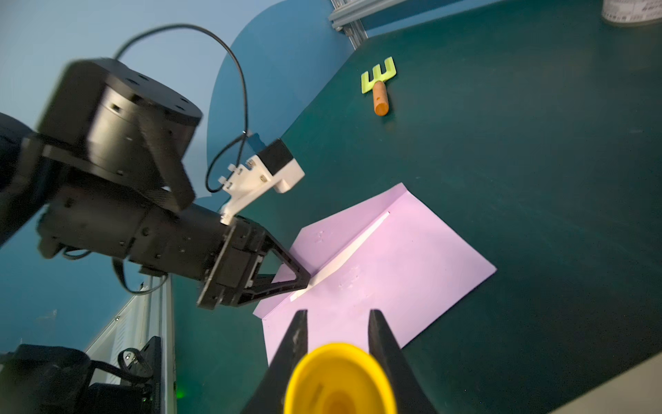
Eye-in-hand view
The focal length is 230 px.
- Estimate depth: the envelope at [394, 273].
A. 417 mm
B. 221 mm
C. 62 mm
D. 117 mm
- B. 221 mm
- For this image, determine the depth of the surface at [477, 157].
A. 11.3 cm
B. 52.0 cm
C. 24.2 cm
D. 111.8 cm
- C. 24.2 cm
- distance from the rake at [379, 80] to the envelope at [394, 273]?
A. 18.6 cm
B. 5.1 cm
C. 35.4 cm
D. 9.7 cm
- C. 35.4 cm
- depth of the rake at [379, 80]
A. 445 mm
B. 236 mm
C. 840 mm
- A. 445 mm
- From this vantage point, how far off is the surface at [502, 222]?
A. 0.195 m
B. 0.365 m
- A. 0.195 m
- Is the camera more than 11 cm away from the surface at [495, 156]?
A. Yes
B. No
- A. Yes
